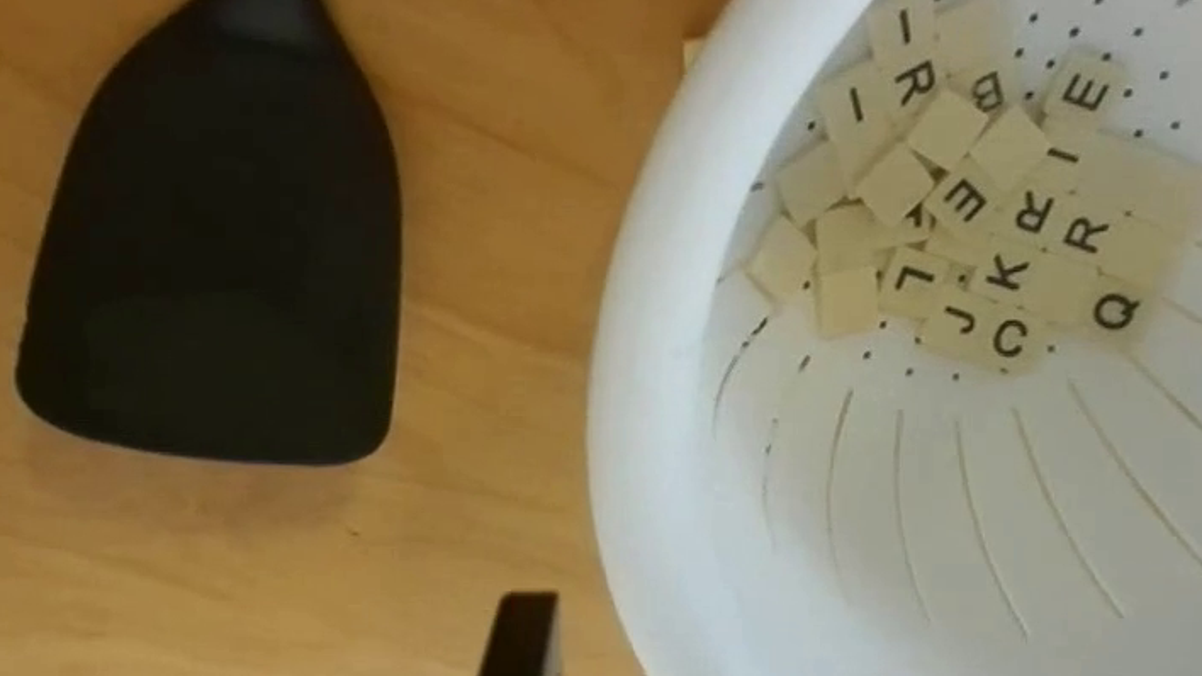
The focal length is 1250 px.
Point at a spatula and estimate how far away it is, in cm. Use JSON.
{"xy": [226, 264], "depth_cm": 32.5}
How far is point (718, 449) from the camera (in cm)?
32.7
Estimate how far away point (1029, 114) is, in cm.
36.5
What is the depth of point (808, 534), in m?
0.352
